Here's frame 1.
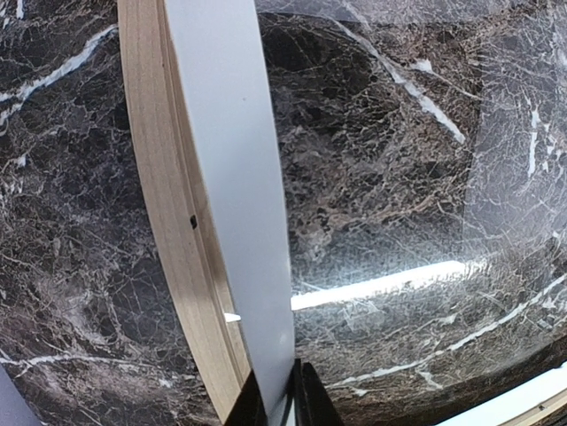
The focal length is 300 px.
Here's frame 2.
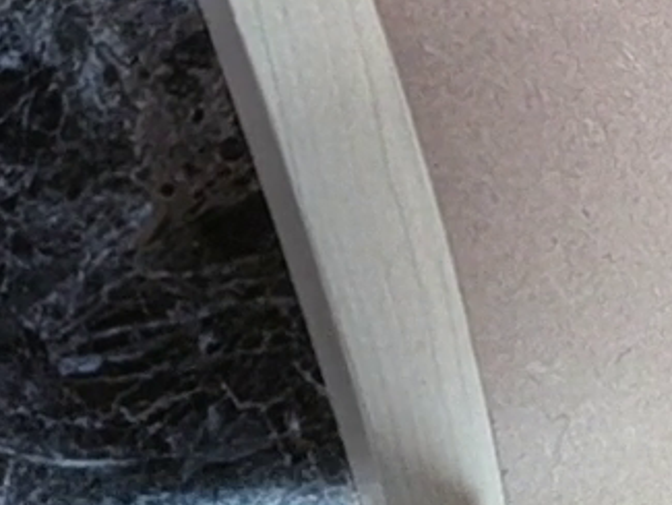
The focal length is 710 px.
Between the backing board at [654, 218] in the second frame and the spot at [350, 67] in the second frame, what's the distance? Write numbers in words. six centimetres
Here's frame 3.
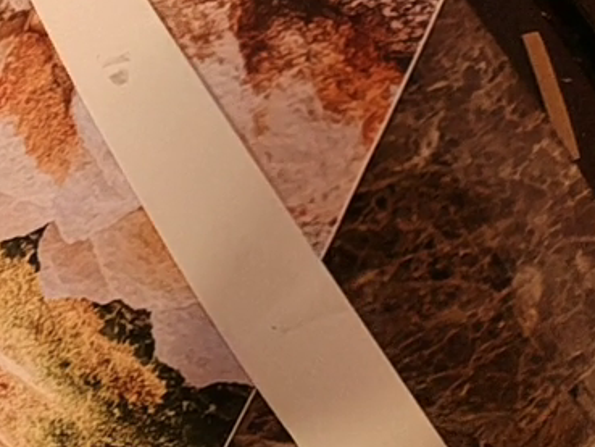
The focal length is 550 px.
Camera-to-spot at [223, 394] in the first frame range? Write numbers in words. sixteen centimetres
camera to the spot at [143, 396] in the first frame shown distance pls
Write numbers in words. seventeen centimetres
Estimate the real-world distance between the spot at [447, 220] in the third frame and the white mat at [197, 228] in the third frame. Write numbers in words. five centimetres
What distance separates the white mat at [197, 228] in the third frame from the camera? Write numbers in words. eleven centimetres
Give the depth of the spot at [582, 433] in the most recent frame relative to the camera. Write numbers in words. nine centimetres
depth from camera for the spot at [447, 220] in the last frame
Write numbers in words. ten centimetres
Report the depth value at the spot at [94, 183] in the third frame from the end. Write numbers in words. fourteen centimetres
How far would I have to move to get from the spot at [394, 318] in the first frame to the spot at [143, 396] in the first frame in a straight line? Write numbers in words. seventeen centimetres
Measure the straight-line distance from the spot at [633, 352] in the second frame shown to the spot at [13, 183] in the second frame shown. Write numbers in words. ten centimetres
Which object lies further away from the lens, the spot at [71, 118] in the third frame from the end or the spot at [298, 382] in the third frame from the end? the spot at [71, 118] in the third frame from the end
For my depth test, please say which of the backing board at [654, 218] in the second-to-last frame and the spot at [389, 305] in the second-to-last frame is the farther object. the backing board at [654, 218] in the second-to-last frame
